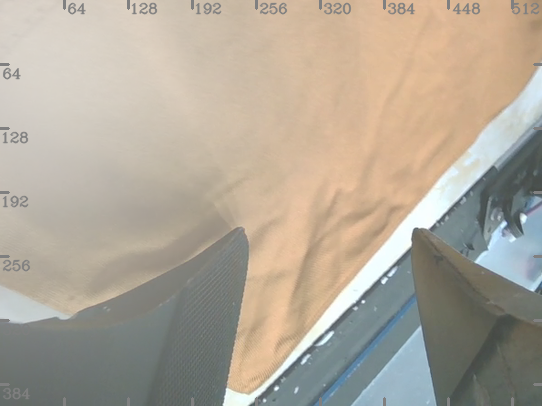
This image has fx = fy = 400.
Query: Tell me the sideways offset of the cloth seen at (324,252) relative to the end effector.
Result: left 0.3 cm
